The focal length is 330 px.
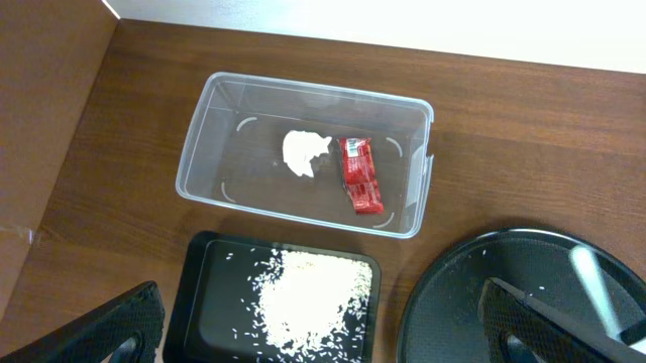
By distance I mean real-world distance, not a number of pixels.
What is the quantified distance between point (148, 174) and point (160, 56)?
0.750 ft

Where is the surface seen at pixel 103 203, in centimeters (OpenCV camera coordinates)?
(-36.0, 3.5, 52.9)

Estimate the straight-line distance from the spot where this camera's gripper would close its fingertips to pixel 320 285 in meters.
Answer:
0.392

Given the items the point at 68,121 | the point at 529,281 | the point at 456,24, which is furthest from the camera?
the point at 68,121

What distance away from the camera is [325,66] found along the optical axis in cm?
57.4

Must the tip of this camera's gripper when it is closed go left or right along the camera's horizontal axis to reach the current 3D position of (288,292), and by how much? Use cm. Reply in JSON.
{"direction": "left", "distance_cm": 5.1}

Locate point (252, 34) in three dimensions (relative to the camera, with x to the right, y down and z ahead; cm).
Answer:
(-13.2, -27.1, 60.2)

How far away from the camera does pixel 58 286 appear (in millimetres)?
497

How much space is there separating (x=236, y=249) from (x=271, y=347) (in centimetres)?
14.6

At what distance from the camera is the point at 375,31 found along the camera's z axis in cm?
55.2

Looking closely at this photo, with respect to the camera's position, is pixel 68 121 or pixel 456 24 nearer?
pixel 456 24

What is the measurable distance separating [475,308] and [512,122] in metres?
0.296

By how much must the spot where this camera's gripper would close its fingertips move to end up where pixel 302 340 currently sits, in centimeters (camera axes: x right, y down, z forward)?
(-3.0, 18.6, 35.8)

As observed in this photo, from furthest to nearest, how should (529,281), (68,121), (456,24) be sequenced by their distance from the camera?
1. (68,121)
2. (456,24)
3. (529,281)

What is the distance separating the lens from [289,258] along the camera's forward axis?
482mm

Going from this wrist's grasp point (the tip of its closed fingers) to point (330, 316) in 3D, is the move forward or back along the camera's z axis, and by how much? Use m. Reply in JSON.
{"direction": "forward", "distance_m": 0.364}

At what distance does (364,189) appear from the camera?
0.495m

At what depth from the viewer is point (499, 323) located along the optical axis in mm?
85

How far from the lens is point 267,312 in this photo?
0.465 meters

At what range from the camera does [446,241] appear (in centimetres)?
48.1

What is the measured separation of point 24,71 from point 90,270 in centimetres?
31.1

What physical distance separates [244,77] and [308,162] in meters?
0.154

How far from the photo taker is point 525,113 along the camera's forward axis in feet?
1.733

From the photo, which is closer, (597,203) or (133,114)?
(597,203)

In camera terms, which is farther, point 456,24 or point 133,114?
point 133,114

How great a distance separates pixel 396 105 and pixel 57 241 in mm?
565

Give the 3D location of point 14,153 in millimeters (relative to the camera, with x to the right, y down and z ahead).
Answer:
(-455, -41, 476)
